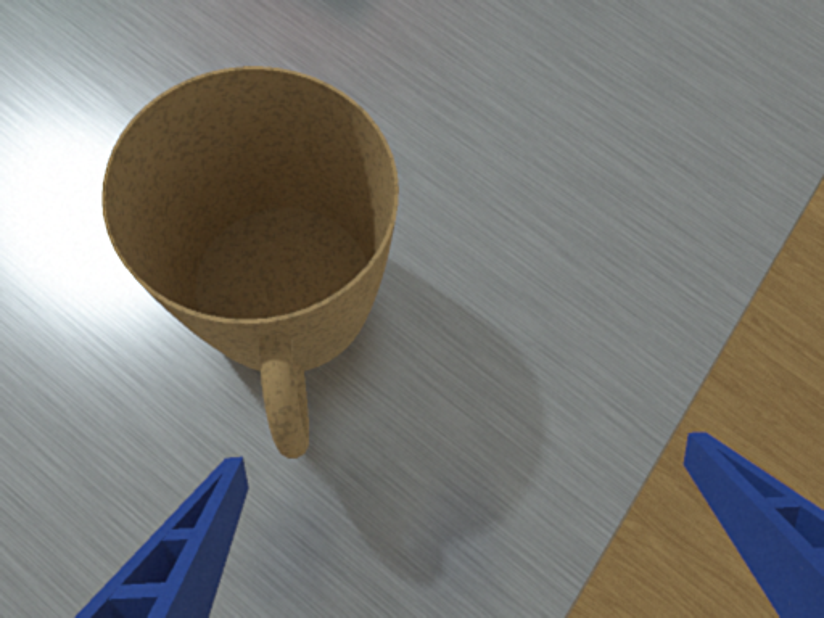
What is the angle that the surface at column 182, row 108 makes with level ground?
90°.

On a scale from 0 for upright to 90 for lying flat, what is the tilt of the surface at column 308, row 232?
90°.

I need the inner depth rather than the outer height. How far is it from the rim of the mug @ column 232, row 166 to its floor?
0.086 meters.

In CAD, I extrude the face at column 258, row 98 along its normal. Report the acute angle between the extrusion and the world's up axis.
89°.

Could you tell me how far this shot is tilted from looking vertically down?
19°.

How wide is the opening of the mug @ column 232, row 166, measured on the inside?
0.086 meters.

